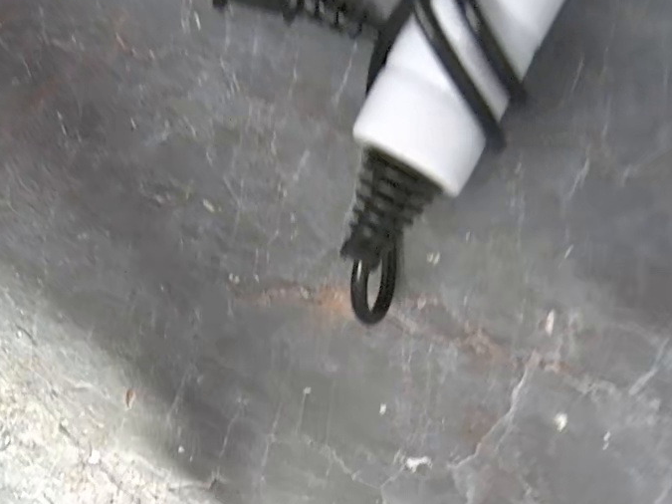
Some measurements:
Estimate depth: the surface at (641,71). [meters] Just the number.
0.213
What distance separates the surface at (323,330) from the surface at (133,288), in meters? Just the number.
0.067
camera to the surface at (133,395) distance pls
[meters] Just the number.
0.228
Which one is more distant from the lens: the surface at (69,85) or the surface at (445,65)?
surface at (69,85)
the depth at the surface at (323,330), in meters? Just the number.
0.221
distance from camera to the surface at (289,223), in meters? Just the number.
0.224
